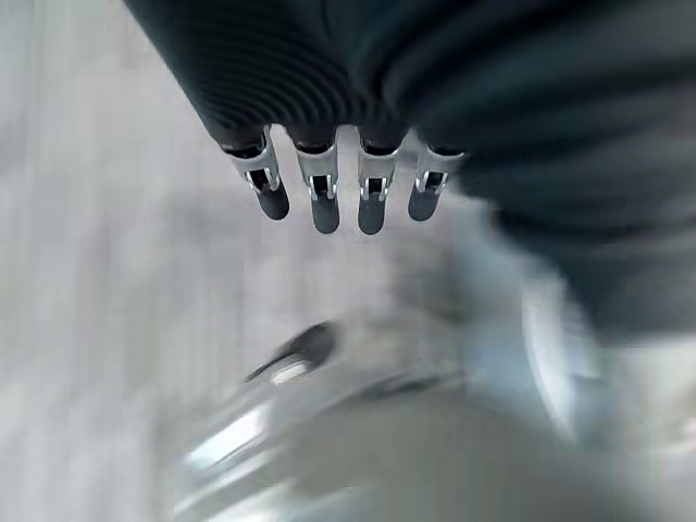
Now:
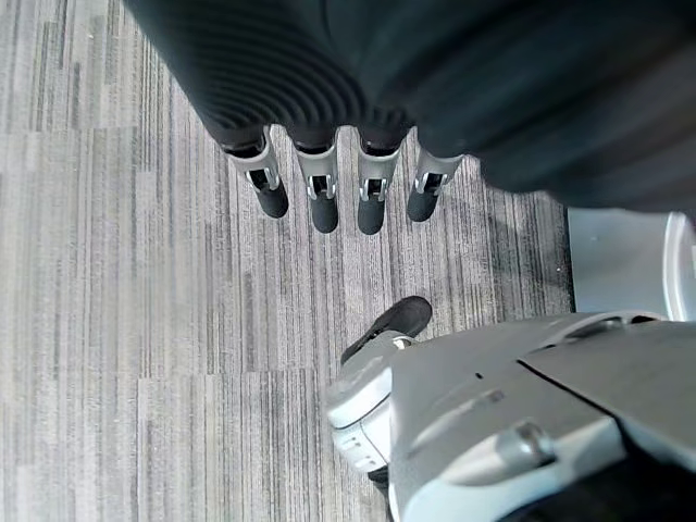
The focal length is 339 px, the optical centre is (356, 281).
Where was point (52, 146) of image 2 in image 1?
out of view
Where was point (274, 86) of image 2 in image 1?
on the gripper
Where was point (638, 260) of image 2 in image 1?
[515, 296]
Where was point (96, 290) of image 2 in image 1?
out of view
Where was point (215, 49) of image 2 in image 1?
on the gripper
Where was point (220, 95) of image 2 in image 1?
on the gripper
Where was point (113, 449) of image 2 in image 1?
out of view
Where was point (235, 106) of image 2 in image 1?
on the gripper
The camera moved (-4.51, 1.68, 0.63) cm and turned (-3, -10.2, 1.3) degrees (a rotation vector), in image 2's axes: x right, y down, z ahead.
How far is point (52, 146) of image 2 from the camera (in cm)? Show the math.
In image 1: out of view, so can't triangulate
Depth by eye ≈ 58.1 cm
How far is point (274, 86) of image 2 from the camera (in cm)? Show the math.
In image 1: it moves with the camera, so can't triangulate
Depth by eye ≈ 7.5 cm
